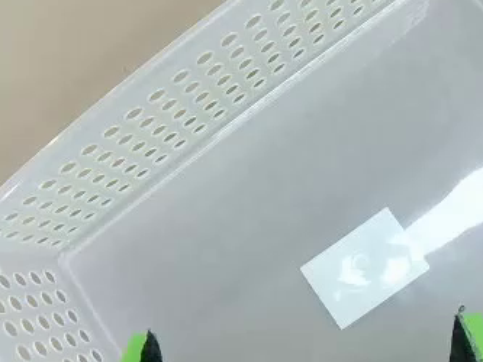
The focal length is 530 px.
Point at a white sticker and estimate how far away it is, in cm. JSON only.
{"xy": [374, 261], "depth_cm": 23.7}
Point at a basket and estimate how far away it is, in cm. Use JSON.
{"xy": [440, 116], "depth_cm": 24.2}
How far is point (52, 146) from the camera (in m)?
0.191
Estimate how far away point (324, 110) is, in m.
0.251
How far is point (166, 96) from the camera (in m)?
0.207
